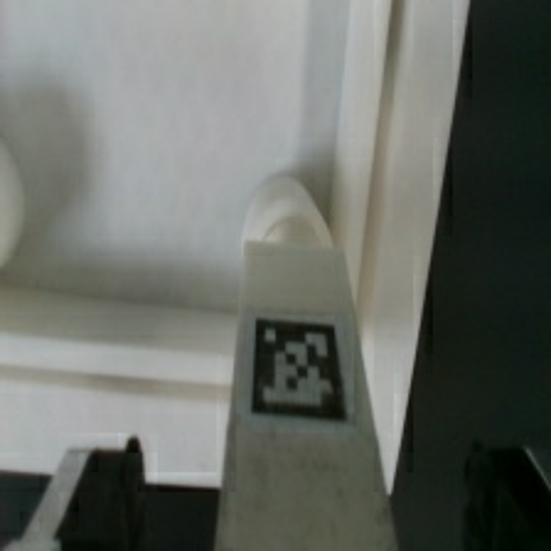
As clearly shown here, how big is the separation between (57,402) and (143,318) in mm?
32

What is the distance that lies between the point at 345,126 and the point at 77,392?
10.8cm

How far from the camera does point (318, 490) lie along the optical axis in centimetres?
7.1

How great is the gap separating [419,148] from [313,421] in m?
0.08

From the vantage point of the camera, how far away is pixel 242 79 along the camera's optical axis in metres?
0.15

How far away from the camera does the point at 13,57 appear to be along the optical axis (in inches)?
5.33

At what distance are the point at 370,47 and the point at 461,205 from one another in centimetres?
6.9

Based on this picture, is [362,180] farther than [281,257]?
Yes

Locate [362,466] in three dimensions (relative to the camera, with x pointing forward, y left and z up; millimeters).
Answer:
(75, -16, -21)

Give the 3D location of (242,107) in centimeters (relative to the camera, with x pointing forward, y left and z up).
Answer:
(14.9, 1.4, 3.5)

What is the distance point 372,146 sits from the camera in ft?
0.43

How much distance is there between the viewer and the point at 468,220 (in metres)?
0.17

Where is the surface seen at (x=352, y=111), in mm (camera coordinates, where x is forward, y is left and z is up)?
(139, -26, 32)

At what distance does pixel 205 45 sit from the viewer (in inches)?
5.66

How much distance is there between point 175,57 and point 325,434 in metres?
0.10

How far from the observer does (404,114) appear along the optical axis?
0.13 metres

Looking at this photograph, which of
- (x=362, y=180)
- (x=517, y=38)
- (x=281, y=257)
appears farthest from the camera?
(x=517, y=38)

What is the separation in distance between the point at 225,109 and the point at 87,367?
7.1cm

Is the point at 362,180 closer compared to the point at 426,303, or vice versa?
the point at 362,180

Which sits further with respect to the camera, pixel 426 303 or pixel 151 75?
pixel 426 303

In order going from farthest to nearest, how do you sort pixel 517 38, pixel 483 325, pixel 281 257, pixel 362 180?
1. pixel 483 325
2. pixel 517 38
3. pixel 362 180
4. pixel 281 257

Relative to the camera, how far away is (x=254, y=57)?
147 millimetres

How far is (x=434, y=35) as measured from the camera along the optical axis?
12.8 centimetres
